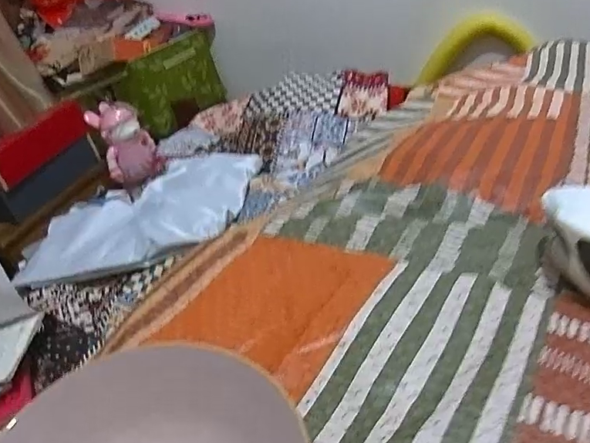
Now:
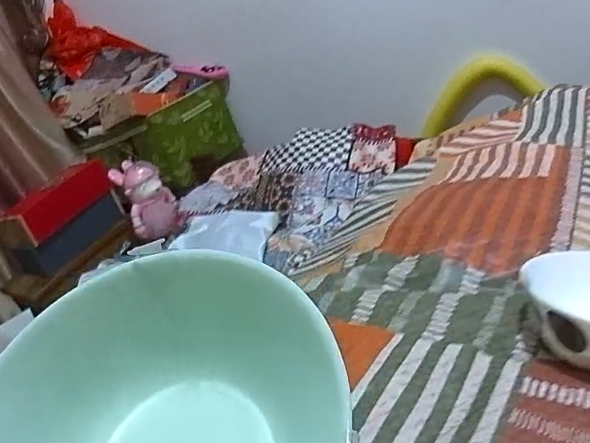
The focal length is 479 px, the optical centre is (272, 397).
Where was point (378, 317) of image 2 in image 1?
[377, 245]
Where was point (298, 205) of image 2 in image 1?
[283, 150]
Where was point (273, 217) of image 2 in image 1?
[256, 160]
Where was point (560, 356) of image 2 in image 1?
[588, 295]
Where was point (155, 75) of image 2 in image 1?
[138, 23]
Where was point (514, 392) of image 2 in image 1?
[541, 329]
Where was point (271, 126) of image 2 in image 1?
[257, 76]
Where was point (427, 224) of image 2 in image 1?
[429, 156]
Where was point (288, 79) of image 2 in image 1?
[276, 28]
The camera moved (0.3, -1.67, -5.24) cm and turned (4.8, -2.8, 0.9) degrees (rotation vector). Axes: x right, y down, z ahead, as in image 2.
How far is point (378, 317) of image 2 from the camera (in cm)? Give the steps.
In image 1: (377, 245)
Lens distortion: too large to triangulate
Depth ≈ 36.9 cm
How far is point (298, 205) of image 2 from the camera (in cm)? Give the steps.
In image 1: (283, 150)
Lens distortion: too large to triangulate
Depth ≈ 98.9 cm
